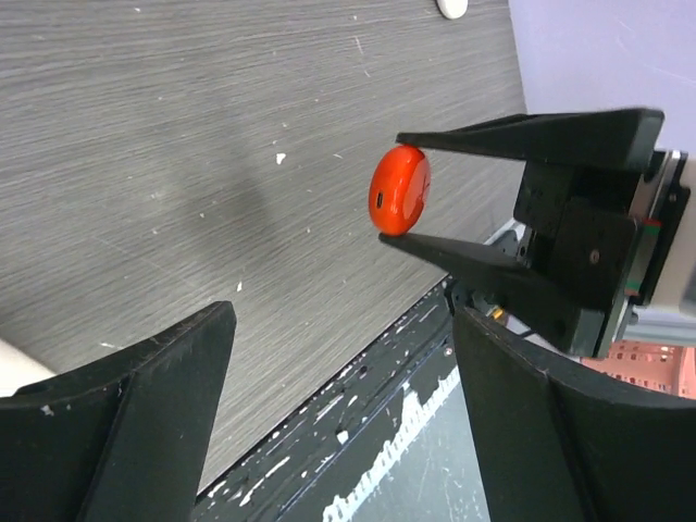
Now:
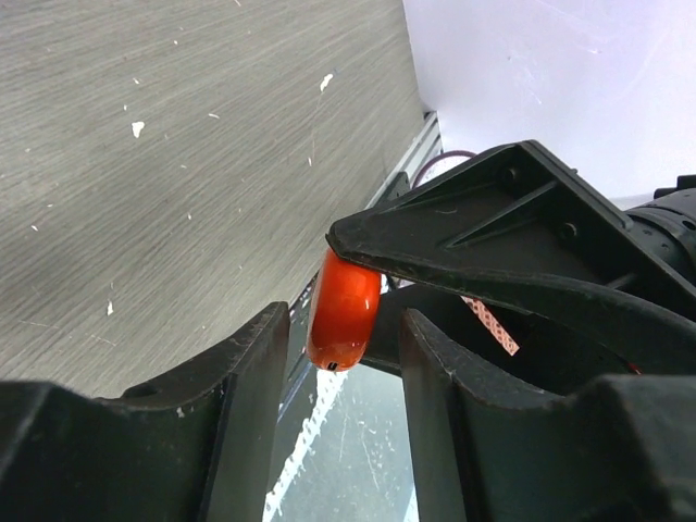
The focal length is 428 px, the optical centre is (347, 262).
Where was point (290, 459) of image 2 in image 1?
[368, 475]
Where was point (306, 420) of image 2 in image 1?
[387, 442]
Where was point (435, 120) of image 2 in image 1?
hidden
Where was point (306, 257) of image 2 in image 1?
[404, 288]
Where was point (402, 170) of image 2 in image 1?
[512, 229]
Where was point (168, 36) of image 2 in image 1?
[311, 95]
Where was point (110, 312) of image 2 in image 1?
[239, 289]
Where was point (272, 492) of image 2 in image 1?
[345, 500]
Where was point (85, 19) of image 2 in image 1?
[258, 81]
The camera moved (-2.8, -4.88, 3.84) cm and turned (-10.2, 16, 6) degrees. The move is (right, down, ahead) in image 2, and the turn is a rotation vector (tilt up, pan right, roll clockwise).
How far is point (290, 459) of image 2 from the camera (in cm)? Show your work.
Same point in image 1: (368, 475)
Lens distortion: small
Corrected for the turn = (368, 475) rotated by (10.2, -16, -6) degrees = (267, 392)
Parallax in y = 392 - 459 = -67 px
Pixels from centre = 392 - 262 = 130 px
Depth = (focal length * move down - pixels from centre * move ahead) / parallax = (428 * (-4.88) - 130 * 3.84) / (-67) = (-2088.64 - 499.2) / (-67) = -2587.84 / (-67) = 38.6 cm
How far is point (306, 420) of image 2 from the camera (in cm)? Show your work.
Same point in image 1: (387, 442)
Lens distortion: small
Corrected for the turn = (387, 442) rotated by (10.2, -16, -6) degrees = (281, 360)
Parallax in y = 360 - 420 = -60 px
Pixels from centre = 360 - 262 = 98 px
Depth = (focal length * move down - pixels from centre * move ahead) / parallax = (428 * (-4.88) - 98 * 3.84) / (-60) = (-2088.64 - 376.32) / (-60) = -2464.96 / (-60) = 41.1 cm
